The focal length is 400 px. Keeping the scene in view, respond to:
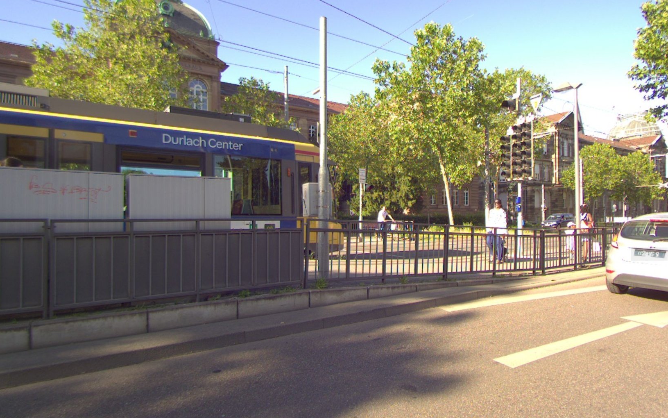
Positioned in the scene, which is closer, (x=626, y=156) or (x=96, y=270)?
(x=96, y=270)

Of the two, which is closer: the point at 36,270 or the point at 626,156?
the point at 36,270

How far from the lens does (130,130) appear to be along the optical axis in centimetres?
773

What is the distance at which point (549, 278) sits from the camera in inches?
316

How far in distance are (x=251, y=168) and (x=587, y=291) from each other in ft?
26.2

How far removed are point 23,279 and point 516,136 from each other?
40.2 ft

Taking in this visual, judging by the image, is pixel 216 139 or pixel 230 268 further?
pixel 216 139

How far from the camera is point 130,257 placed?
4388mm

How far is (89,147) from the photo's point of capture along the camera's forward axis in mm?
7385

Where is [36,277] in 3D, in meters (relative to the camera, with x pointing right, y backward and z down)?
(-2.86, -3.94, 0.63)

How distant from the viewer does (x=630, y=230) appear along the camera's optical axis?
6.66 meters

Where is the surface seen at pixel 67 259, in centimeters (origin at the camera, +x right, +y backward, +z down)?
(-266, -409, 48)

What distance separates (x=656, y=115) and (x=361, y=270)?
19608 millimetres

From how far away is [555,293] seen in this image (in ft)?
22.7

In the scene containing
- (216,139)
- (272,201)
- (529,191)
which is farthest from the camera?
(529,191)

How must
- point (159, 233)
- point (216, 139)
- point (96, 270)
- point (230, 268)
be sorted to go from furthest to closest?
point (216, 139), point (230, 268), point (159, 233), point (96, 270)

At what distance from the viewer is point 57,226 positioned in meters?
4.13

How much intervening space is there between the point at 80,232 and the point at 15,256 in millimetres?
552

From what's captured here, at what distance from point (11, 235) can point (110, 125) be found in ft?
13.9

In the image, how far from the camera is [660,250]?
20.7 ft

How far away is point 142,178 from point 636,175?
83.5 metres

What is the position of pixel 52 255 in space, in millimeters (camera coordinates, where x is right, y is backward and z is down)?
(-2760, -4015, 434)

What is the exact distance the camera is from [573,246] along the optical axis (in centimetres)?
989
